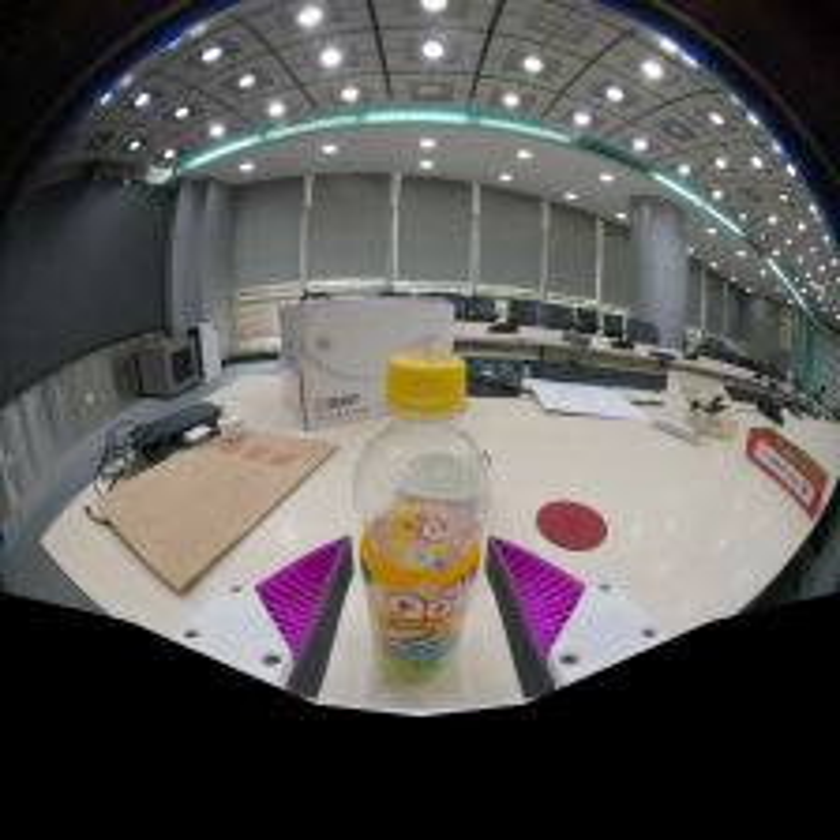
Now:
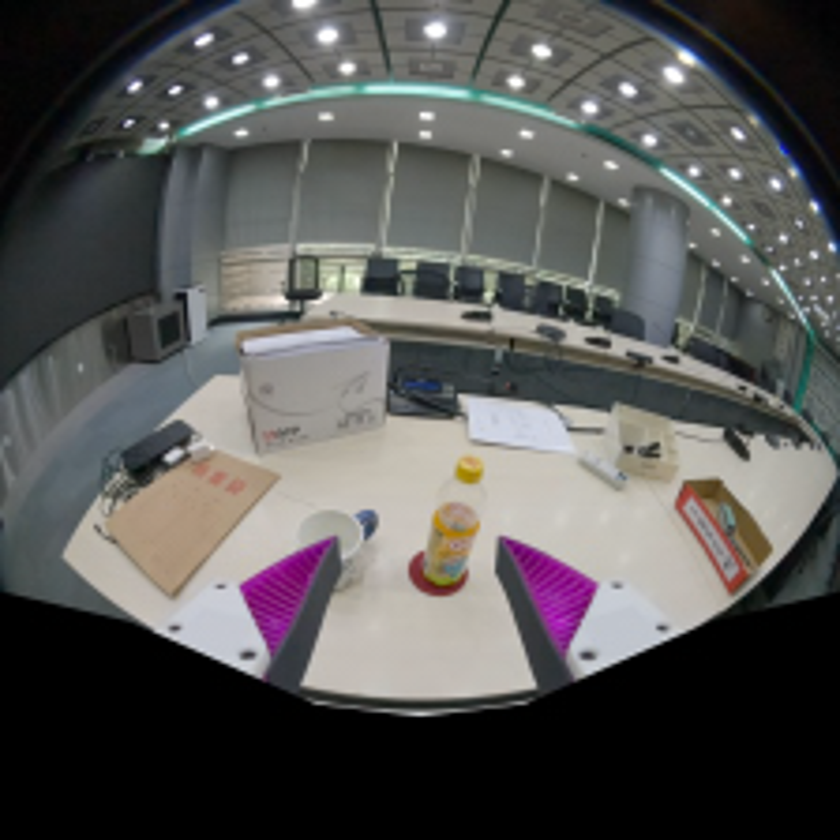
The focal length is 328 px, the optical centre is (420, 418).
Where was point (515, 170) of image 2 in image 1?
[515, 195]
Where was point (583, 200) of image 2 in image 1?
[582, 219]
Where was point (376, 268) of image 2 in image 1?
hidden
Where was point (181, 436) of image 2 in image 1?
[208, 414]
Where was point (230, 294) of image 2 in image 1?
[242, 334]
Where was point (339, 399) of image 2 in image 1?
hidden
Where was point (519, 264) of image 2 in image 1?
[527, 290]
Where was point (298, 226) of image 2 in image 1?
[307, 264]
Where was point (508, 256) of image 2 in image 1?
[516, 283]
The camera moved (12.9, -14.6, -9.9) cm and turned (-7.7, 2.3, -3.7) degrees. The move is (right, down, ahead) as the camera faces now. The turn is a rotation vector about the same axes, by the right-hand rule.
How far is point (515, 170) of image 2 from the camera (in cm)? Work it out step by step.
In image 1: (515, 195)
Lens distortion: too large to triangulate
Depth by eye ~ 417.1 cm
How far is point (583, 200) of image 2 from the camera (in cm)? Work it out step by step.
In image 1: (582, 219)
Lens distortion: too large to triangulate
Depth by eye ~ 450.0 cm
